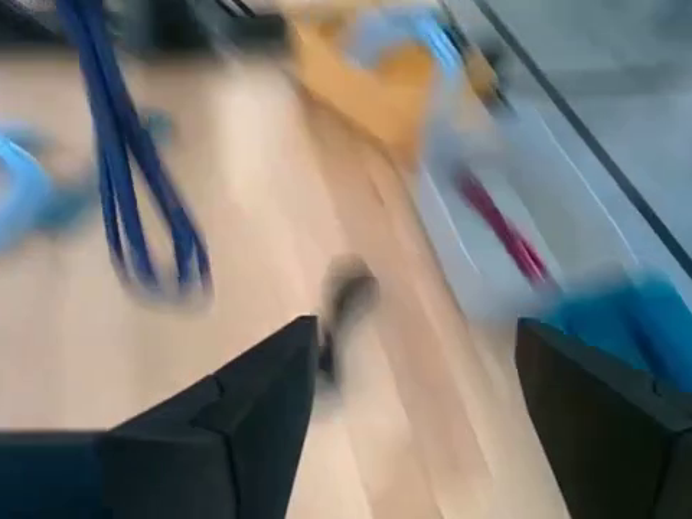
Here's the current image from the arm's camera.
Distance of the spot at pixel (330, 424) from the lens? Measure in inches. 14 in
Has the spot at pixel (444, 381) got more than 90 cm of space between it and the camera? Nope
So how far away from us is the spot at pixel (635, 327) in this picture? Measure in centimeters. 42 cm
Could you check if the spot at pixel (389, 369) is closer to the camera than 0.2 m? Nope
